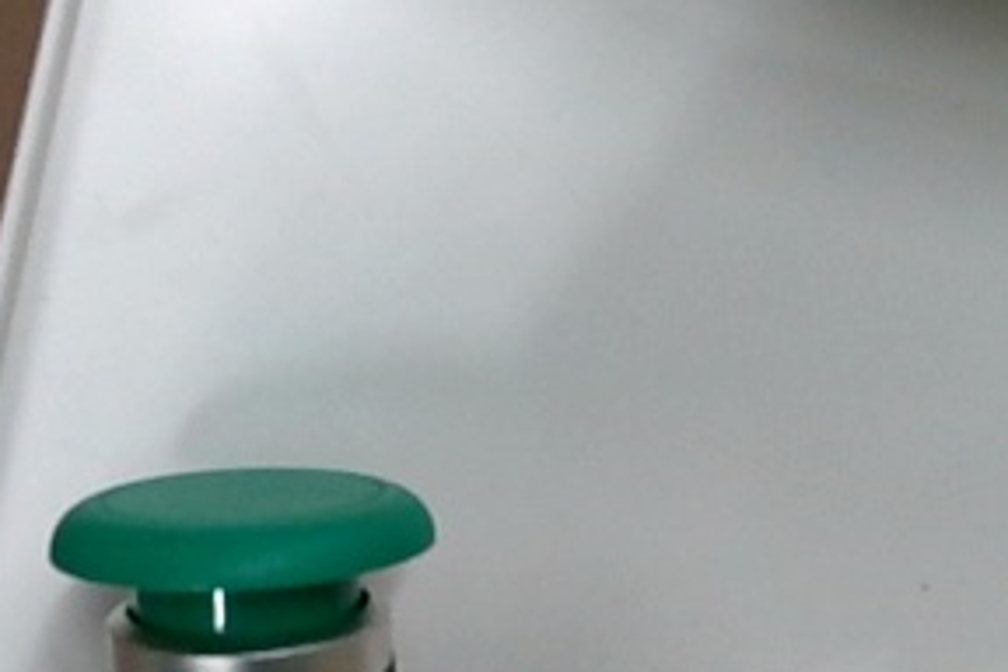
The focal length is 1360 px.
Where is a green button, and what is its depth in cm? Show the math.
Pixel: (239, 537)
Edges: (54, 560), (404, 560)
Apparent span = 404 - 54 = 350 px
Physical span ≈ 3.4 cm
Depth = focal length · physical span / apparent span = 1360 · 3.4 / 350 = 13.2 cm
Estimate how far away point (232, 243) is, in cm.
16.8
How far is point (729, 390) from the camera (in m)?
0.176
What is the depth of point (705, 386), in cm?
17.6
